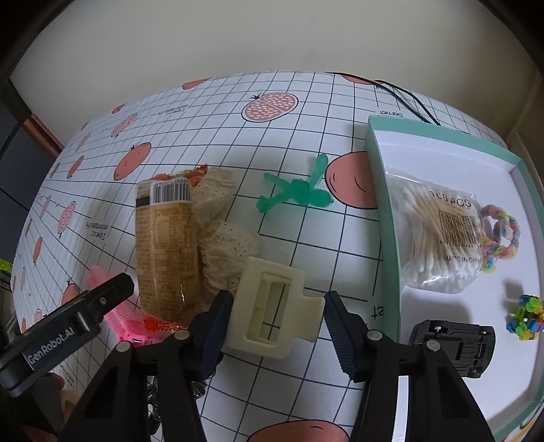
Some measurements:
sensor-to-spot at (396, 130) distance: 14.4 cm.
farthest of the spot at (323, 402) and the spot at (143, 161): The spot at (143, 161).
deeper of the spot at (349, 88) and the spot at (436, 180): The spot at (349, 88).
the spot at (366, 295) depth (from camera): 12.1 cm.
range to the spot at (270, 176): 15.8 cm.
